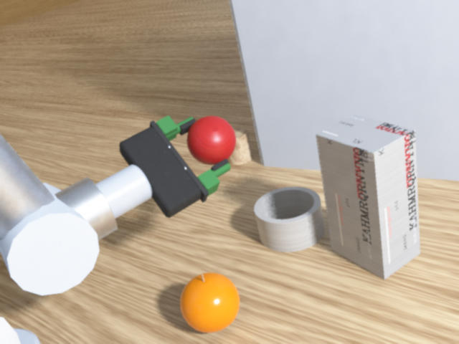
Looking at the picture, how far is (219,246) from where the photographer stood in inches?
28.87

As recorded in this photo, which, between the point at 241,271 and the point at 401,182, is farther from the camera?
the point at 241,271

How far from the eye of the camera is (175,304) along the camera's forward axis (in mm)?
643

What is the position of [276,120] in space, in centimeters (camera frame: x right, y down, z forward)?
(8.0, -8.7, 86.1)

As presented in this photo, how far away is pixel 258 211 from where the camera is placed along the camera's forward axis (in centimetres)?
70.3

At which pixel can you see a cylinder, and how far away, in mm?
(242,147), 935 mm

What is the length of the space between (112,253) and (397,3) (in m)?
0.54

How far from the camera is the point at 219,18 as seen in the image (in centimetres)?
226.8

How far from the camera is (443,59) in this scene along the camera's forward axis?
679mm

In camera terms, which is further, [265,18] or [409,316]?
[265,18]

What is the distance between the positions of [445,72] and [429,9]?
0.09 m

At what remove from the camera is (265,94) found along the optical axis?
2.776 ft

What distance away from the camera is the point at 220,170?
2.014ft

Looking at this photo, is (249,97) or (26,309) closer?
(26,309)

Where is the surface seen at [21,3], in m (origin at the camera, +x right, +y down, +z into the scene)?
(-1.569, -1.267, 3.817)

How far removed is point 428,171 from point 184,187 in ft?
1.31

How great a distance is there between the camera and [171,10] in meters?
2.76

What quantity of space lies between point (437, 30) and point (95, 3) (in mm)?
3536
